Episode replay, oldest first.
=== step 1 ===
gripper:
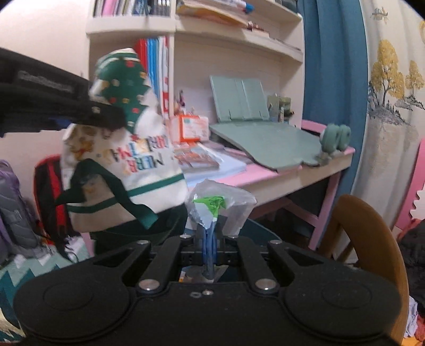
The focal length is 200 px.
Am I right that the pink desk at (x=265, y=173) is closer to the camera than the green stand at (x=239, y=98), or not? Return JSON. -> {"value": true}
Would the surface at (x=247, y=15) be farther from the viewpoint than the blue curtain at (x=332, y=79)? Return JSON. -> {"value": false}
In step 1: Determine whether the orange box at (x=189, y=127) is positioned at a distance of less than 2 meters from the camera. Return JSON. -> {"value": true}
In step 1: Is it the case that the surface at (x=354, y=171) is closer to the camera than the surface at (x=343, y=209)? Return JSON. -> {"value": false}
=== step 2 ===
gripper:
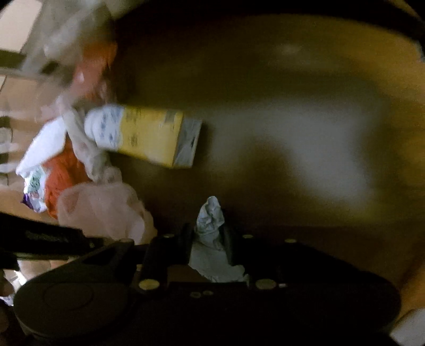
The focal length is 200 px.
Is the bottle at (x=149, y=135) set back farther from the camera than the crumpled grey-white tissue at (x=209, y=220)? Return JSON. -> {"value": true}
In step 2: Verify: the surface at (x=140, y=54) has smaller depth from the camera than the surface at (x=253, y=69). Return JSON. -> {"value": false}
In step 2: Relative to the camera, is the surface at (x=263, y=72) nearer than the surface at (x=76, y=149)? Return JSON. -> {"value": true}
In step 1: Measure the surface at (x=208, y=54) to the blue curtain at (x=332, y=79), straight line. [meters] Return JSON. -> {"value_m": 0.676}
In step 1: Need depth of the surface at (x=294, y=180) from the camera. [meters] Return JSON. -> {"value_m": 0.577}
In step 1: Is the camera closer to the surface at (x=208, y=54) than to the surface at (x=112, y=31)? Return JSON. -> {"value": false}
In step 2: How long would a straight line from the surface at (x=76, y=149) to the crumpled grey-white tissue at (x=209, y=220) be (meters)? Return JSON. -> {"value_m": 0.183}
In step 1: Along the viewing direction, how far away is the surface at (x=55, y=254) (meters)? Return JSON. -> {"value_m": 0.598}
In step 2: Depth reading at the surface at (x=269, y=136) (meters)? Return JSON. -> {"value_m": 0.172}
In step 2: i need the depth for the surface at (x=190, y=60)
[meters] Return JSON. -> {"value_m": 0.191}
